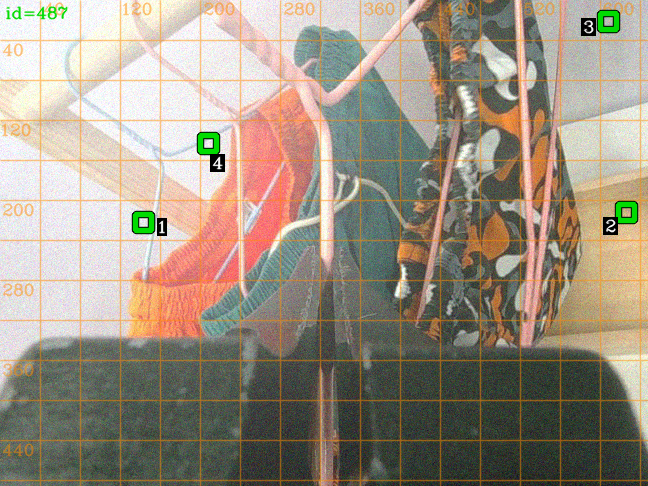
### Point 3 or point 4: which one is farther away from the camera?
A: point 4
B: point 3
A

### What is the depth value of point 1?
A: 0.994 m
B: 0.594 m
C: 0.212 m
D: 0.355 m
A

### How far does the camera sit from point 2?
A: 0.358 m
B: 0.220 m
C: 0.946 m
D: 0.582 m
D

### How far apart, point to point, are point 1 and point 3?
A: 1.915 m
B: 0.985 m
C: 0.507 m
B

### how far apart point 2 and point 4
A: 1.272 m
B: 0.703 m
B

